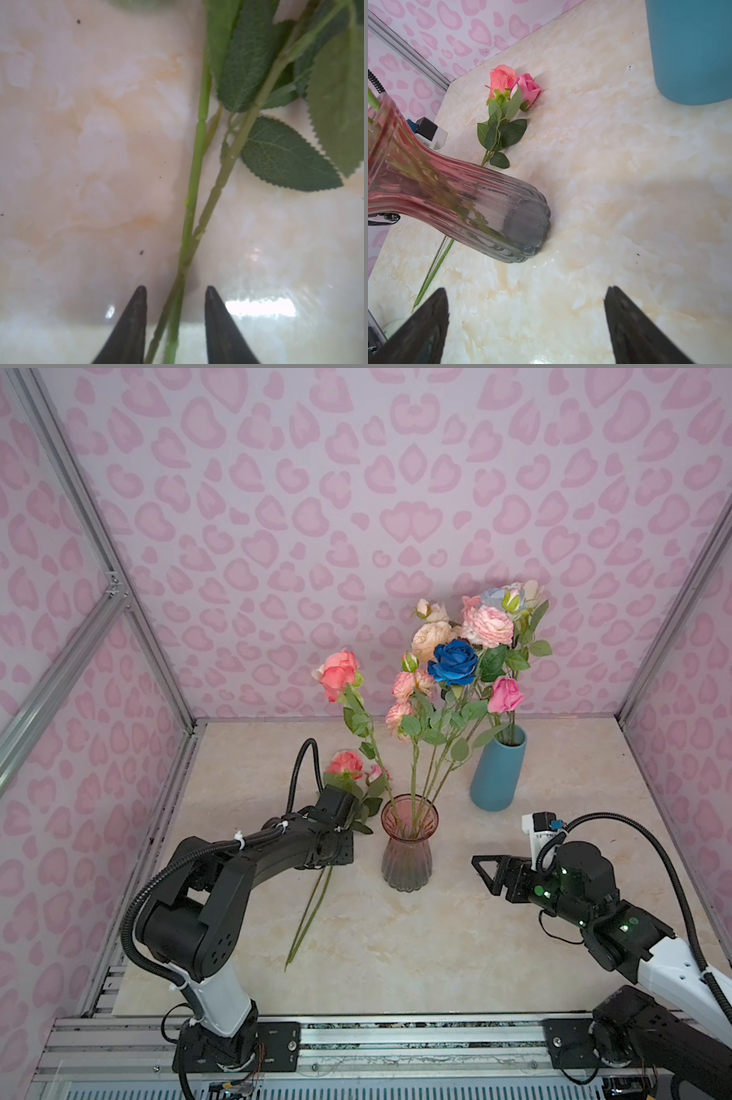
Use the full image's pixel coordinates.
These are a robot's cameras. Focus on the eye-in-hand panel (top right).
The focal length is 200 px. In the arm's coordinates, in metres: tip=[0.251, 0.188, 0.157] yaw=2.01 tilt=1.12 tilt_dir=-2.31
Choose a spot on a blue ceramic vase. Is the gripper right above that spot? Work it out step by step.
Blue ceramic vase: pixel (719, 47)
Spot straight below the gripper: (619, 302)
Offset right in the image ≈ 0.133 m
Offset up in the image ≈ 0.163 m
Image right, in the arm's axes = (cos(yaw), sin(yaw)) = (cos(2.01), sin(2.01)) = (-0.425, 0.905)
Image up, in the arm's axes = (-sin(yaw), cos(yaw)) = (-0.905, -0.425)
Move = offset right × image right + offset up × image up = 0.133 × (-0.425, 0.905) + 0.163 × (-0.905, -0.425) = (-0.204, 0.051) m
Goal = tip + move = (0.251, 0.188) + (-0.204, 0.051) = (0.047, 0.239) m
Length of the move = √((-0.204)² + 0.051²) = 0.210 m
Lined up (within 0.02 m)? 0.210 ≥ 0.02, so no
